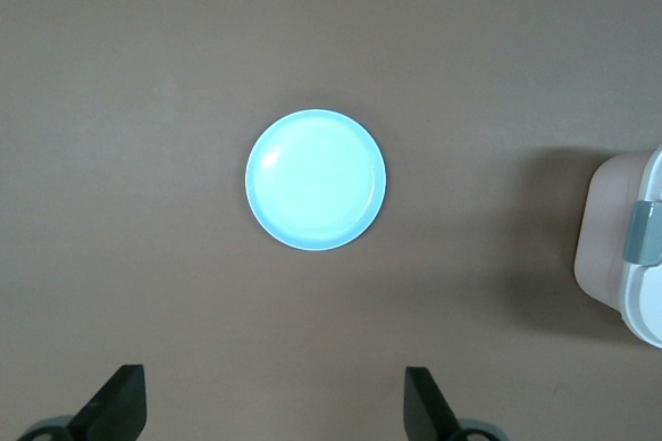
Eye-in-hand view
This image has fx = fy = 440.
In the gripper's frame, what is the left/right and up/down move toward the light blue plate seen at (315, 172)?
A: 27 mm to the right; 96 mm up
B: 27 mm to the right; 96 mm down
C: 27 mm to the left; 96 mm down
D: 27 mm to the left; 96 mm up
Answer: A
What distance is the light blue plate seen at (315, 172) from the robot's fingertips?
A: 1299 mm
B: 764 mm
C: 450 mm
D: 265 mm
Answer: C
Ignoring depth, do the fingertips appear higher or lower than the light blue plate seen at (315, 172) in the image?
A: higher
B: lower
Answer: B
